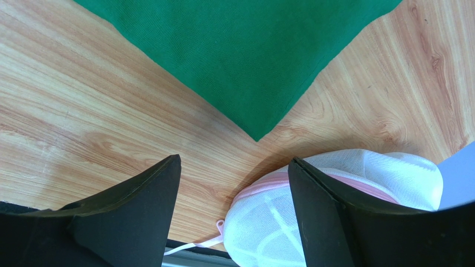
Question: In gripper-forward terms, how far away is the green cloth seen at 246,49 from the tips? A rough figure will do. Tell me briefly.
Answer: The approach-axis offset between the TCP and the green cloth seen at 246,49 is 4 centimeters.

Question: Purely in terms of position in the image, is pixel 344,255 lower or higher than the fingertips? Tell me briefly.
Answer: In the image, pixel 344,255 appears lower than the fingertips.

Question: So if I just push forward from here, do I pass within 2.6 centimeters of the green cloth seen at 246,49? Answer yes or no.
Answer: no

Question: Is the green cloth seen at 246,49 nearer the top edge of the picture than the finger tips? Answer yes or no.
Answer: Yes.

